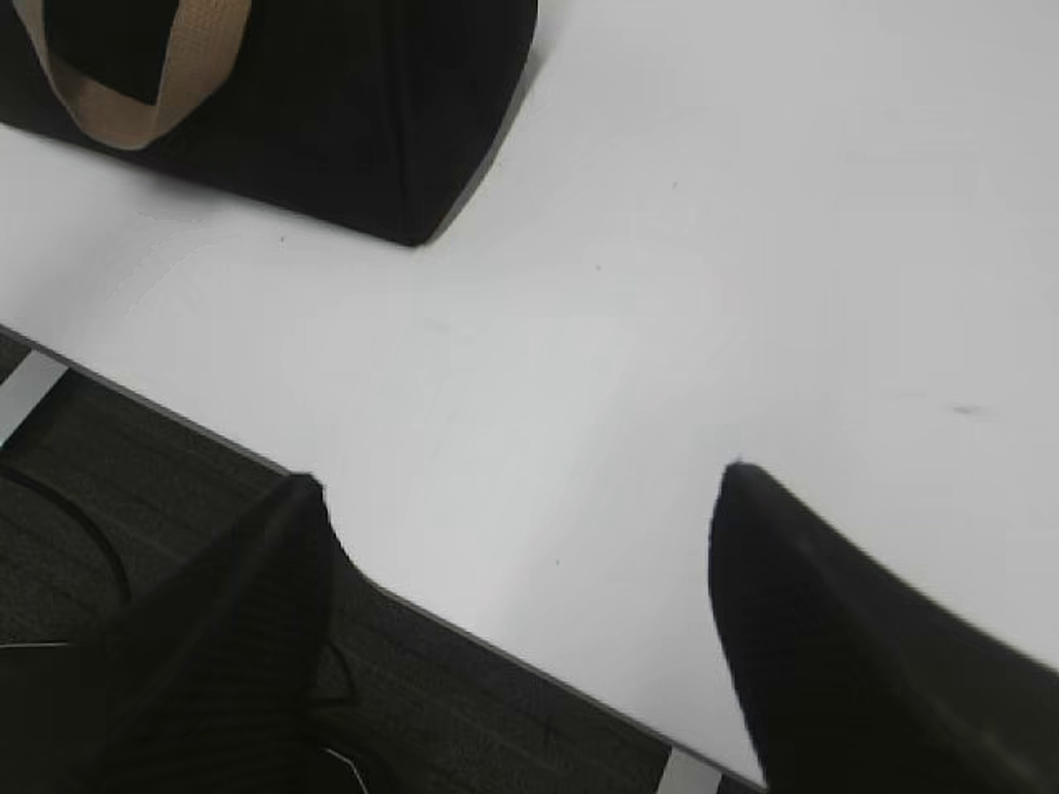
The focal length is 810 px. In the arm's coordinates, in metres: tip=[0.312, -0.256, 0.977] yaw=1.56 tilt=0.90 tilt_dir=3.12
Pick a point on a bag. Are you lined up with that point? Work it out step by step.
Bag: pixel (351, 114)
Going straight down, the gripper lands at: (505, 755)
Offset right in the picture ≈ -0.063 m
Offset up in the picture ≈ 0.206 m
Picture right, in the arm's axes = (cos(yaw), sin(yaw)) = (cos(1.56), sin(1.56)) = (0.011, 1.000)
Picture up, in the arm's axes = (-sin(yaw), cos(yaw)) = (-1.000, 0.011)
Move = offset right · picture right + offset up · picture up = -0.063 · (0.011, 1.000) + 0.206 · (-1.000, 0.011) = (-0.207, -0.061) m
Goal = tip + move = (0.312, -0.256) + (-0.207, -0.061) = (0.105, -0.317) m
Length of the move = √((-0.207)² + (-0.061)²) = 0.216 m
Lined up (within 0.02 m)? 0.216 ≥ 0.02, so no
